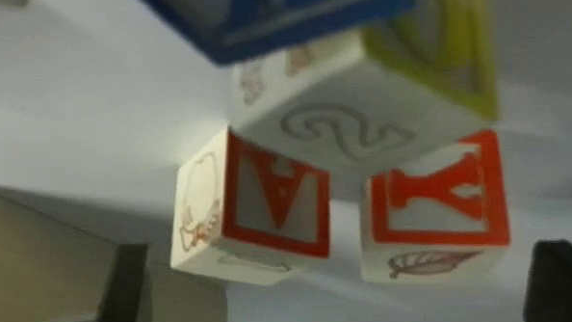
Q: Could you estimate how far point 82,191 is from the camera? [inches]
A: Point 82,191 sits about 8 in away.
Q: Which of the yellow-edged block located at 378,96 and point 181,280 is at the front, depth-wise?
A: The yellow-edged block located at 378,96 sits closer.
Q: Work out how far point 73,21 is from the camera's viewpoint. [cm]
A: I'd say 14 cm.
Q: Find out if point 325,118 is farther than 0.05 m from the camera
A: yes
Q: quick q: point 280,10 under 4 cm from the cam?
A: no
